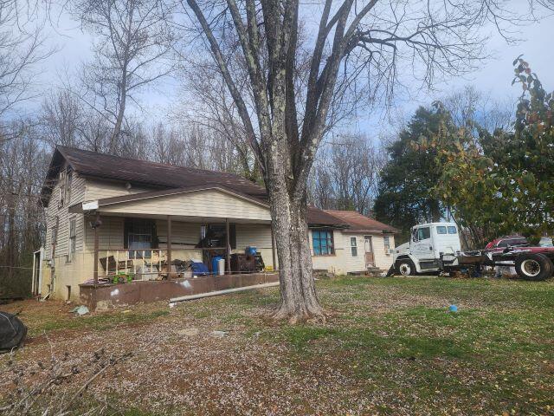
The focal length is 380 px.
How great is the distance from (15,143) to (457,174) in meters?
26.3

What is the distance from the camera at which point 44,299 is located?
52.6 feet

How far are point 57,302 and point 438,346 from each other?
1353 centimetres

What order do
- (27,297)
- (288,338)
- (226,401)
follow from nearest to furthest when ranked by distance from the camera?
1. (226,401)
2. (288,338)
3. (27,297)

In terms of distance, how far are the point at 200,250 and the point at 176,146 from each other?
18.9 meters

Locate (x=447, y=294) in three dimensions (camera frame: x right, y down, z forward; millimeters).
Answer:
(4612, 2335, 10438)

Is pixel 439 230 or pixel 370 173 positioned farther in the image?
pixel 370 173

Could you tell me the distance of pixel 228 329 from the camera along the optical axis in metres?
6.80

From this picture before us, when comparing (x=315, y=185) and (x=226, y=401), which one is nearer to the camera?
(x=226, y=401)

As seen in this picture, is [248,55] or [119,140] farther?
[119,140]

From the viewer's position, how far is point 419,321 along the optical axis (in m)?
6.68

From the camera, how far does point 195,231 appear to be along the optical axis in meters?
15.8

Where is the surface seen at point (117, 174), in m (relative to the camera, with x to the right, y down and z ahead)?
(-5.63, -1.17, 13.56)

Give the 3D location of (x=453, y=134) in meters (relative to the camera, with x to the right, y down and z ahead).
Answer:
(2.02, -0.84, 4.41)

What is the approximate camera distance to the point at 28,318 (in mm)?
10344

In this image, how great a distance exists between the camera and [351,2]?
25.2 ft

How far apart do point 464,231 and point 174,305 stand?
27.8 meters

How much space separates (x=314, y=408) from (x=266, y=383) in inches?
29.8

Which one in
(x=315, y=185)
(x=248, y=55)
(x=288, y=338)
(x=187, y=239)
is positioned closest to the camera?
(x=288, y=338)

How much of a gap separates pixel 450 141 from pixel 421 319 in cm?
361

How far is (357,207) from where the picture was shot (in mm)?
41344

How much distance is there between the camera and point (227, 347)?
18.6 ft

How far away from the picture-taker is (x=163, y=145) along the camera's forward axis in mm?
32344
